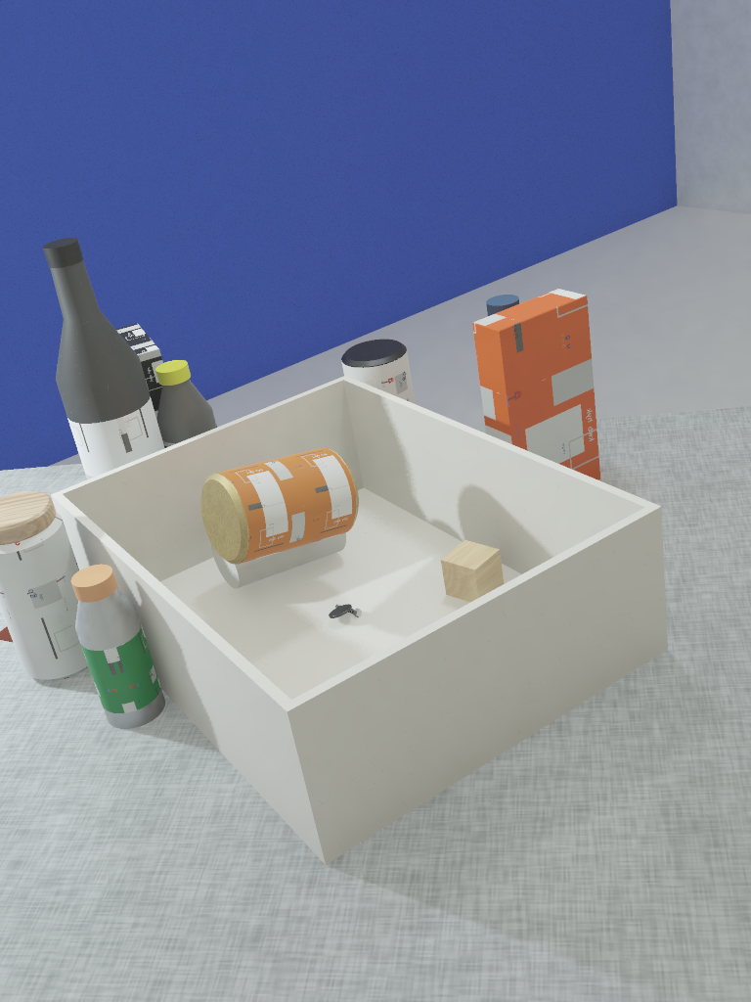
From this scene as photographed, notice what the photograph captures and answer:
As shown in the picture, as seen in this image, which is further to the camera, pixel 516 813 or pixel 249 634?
pixel 249 634

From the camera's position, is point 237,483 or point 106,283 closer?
point 237,483

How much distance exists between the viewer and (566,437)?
1009 millimetres

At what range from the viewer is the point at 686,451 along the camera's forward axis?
1075 mm

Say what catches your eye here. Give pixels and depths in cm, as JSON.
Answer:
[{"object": "jar", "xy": [39, 586], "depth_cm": 85.8}, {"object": "box", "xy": [541, 379], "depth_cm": 96.9}]

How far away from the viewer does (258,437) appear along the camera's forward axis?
1.022 m

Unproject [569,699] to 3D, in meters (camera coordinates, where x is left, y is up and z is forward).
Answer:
(-0.134, -0.136, 0.765)

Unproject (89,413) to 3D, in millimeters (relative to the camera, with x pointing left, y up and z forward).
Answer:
(251, 77, 974)

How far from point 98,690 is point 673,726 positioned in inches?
16.29

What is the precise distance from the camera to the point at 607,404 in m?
3.194

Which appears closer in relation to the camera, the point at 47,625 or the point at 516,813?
the point at 516,813

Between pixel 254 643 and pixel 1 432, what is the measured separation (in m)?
2.663

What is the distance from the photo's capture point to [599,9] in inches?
168.12

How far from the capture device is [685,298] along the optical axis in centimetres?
384.2

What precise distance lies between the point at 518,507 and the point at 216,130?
2893 mm

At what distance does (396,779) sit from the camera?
693 millimetres

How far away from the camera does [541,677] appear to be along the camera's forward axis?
74.1 cm

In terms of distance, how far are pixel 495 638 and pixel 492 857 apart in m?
0.132
